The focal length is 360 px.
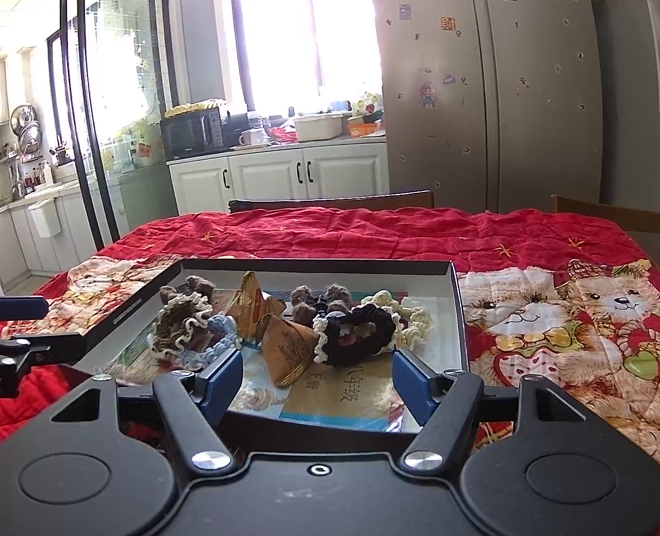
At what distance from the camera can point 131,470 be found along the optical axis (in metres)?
0.05

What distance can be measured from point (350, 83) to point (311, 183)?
0.73 meters

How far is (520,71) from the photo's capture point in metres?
1.07

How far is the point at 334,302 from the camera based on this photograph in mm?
303

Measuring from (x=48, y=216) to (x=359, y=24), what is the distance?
2656 millimetres

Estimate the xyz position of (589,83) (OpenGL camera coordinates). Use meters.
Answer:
(1.015, 0.712, -0.999)

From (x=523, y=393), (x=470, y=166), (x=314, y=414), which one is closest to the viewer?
(x=523, y=393)

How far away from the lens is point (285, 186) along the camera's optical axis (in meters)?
1.89

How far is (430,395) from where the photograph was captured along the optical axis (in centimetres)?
9.5

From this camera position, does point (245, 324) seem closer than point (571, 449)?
No

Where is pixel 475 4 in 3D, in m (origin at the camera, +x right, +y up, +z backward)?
(0.549, 0.975, -1.002)

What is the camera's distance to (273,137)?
196.5 cm

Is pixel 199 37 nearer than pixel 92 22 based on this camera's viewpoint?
No

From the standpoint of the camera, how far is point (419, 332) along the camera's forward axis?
0.28 meters

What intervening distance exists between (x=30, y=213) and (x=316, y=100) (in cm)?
262.7

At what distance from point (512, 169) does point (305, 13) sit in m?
1.62

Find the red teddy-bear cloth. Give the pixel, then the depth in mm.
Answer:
(564,311), 300 mm

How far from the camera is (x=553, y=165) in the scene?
1.18m
